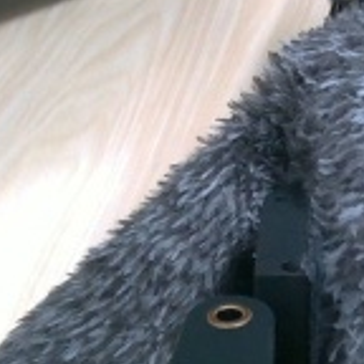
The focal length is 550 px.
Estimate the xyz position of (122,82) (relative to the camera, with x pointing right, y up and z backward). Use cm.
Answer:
(-3.1, 5.6, -32.1)

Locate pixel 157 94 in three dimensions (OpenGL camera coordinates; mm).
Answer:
(-11, 48, -314)

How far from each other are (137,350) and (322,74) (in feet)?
0.19

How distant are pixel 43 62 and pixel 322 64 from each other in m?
0.26

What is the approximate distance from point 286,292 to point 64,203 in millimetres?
207

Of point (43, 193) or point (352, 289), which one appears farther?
point (43, 193)

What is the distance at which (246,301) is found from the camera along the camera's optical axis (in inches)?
2.90

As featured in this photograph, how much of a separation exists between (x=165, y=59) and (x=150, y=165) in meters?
0.08

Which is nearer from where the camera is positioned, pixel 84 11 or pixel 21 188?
pixel 21 188

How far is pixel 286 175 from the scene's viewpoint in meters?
0.10

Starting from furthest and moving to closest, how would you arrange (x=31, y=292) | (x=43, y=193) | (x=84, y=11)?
(x=84, y=11)
(x=43, y=193)
(x=31, y=292)

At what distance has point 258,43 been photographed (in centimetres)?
34.1

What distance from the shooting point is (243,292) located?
0.10 m

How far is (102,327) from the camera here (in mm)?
95

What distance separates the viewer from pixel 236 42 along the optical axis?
34.2 centimetres

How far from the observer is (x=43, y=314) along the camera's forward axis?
0.10 meters

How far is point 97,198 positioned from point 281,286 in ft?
0.67

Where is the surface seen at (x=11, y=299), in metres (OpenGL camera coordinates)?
(-0.068, -0.048, -0.244)

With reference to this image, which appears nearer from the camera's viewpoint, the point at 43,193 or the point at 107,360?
the point at 107,360

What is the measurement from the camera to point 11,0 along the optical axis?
0.35 metres

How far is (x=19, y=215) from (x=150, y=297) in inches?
7.28

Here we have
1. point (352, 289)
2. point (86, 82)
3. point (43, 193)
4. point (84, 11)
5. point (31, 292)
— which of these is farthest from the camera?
point (84, 11)

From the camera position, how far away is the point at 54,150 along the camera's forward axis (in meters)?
0.29
